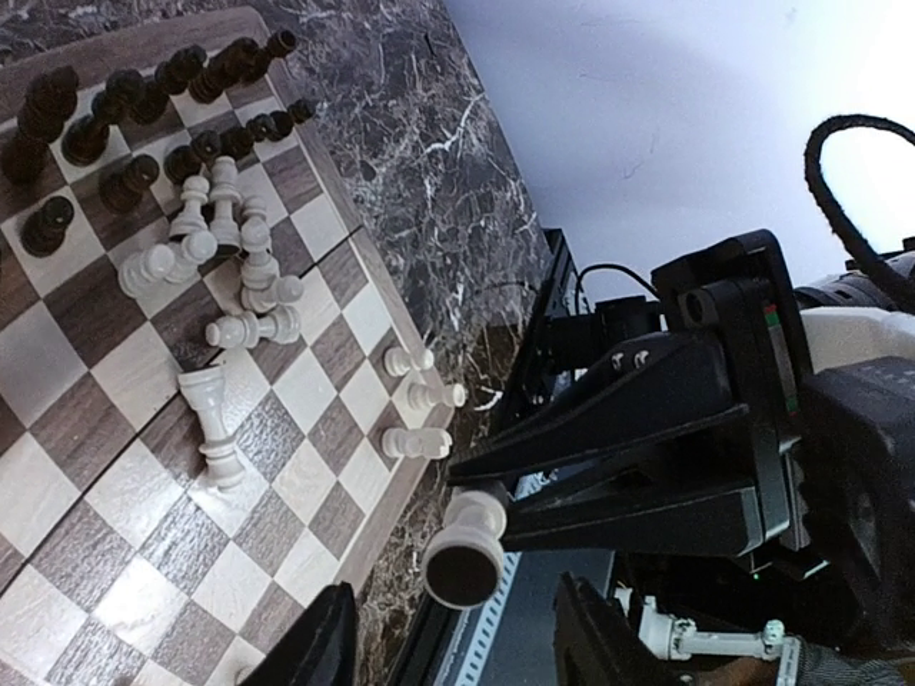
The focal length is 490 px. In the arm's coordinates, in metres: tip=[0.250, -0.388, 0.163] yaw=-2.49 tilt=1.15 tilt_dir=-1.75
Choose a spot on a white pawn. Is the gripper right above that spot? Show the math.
White pawn: at (140, 272)
Spot straight below the gripper: (452, 604)
Error right in the image ≈ -0.031 m
Error up in the image ≈ 0.090 m
Image right, in the arm's axes = (cos(yaw), sin(yaw)) = (cos(-2.49), sin(-2.49)) = (-0.795, -0.606)
Image up, in the arm's axes = (-sin(yaw), cos(yaw)) = (0.606, -0.795)
Move = error right × image right + error up × image up = -0.031 × (-0.795, -0.606) + 0.090 × (0.606, -0.795) = (0.079, -0.053) m
Goal = tip + move = (0.250, -0.388) + (0.079, -0.053) = (0.329, -0.441) m
Distance to move = √(0.079² + (-0.053)²) = 0.095 m
Lined up (within 0.02 m)? 0.095 ≥ 0.02, so no
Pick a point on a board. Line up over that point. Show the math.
Board: at (145, 578)
Spot straight below the gripper: (452, 604)
Error right in the image ≈ -0.013 m
Error up in the image ≈ -0.015 m, after correcting for the viewing angle (in raw pixels, the point is above the landing spot)
Image right, in the arm's axes = (cos(yaw), sin(yaw)) = (cos(-2.49), sin(-2.49)) = (-0.795, -0.606)
Image up, in the arm's axes = (-sin(yaw), cos(yaw)) = (0.606, -0.795)
Move = error right × image right + error up × image up = -0.013 × (-0.795, -0.606) + (-0.015) × (0.606, -0.795) = (0.001, 0.020) m
Goal = tip + move = (0.250, -0.388) + (0.001, 0.020) = (0.251, -0.368) m
Distance to move = √(0.001² + 0.020²) = 0.02002 m
Already lined up (within 0.02 m)? 0.02002 ≥ 0.02, so no
